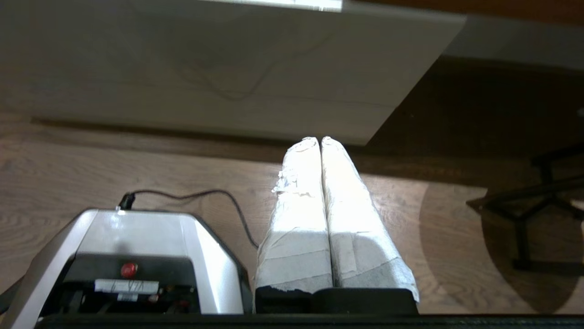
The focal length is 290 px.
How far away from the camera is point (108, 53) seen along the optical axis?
1.711 feet

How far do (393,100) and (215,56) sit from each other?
0.347 m

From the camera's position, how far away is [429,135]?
35.92 inches

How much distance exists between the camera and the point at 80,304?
0.566 meters

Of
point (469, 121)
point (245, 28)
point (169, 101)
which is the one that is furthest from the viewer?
point (469, 121)

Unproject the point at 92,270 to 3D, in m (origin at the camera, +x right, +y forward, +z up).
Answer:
(-0.412, 0.584, -0.208)

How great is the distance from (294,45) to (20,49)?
52.2 centimetres

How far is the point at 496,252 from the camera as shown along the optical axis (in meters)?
0.830

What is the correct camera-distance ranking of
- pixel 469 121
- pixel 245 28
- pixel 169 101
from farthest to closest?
pixel 469 121
pixel 169 101
pixel 245 28

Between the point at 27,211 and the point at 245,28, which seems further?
the point at 27,211

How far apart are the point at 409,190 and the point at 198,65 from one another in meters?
0.675

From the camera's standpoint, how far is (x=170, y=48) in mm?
493

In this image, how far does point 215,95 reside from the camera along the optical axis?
2.041ft

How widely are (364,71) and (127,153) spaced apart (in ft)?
2.560

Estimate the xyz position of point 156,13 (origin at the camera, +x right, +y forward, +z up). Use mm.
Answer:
(-202, 419, 227)

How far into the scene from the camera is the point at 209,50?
1.600 ft

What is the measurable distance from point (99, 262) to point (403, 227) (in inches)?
30.05

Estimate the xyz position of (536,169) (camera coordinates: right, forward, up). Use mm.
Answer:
(766, 894, -4)

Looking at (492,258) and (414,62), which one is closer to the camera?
(414,62)

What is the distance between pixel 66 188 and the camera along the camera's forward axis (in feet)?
2.912

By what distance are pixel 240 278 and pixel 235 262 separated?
0.034 m

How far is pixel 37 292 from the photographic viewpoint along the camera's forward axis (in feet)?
1.865

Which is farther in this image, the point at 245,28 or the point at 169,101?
the point at 169,101
